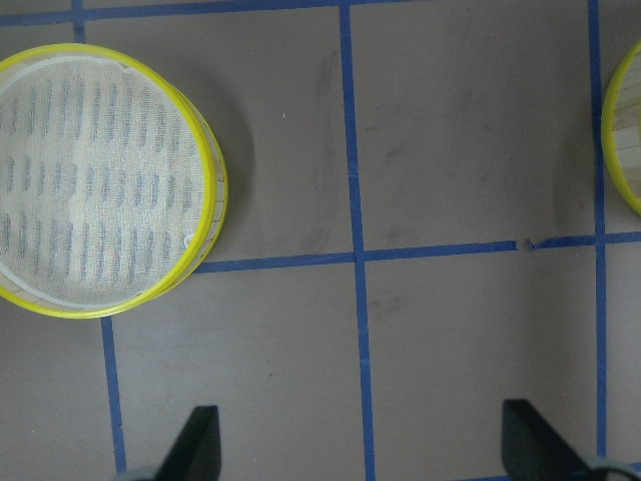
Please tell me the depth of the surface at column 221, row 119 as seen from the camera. Approximately 42.7 centimeters.
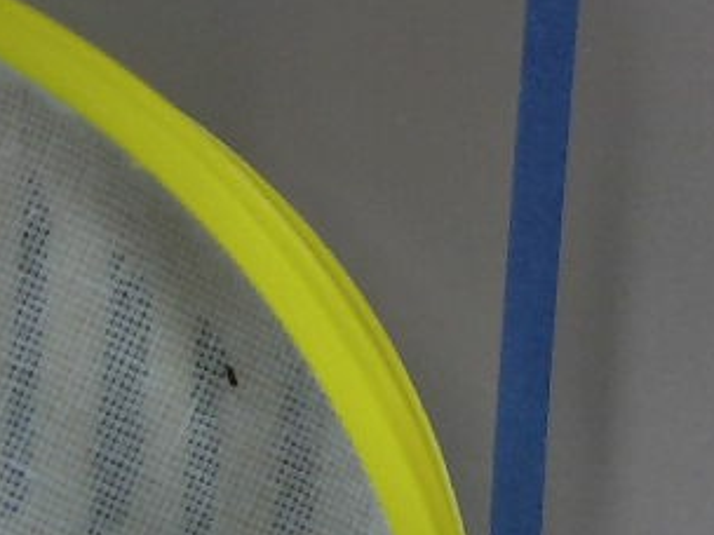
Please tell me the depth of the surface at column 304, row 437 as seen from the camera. Approximately 16.6 centimeters.
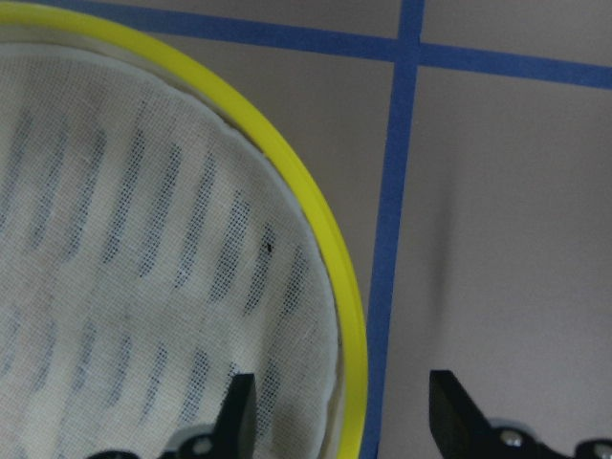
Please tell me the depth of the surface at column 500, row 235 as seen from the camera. Approximately 19.0 centimeters.
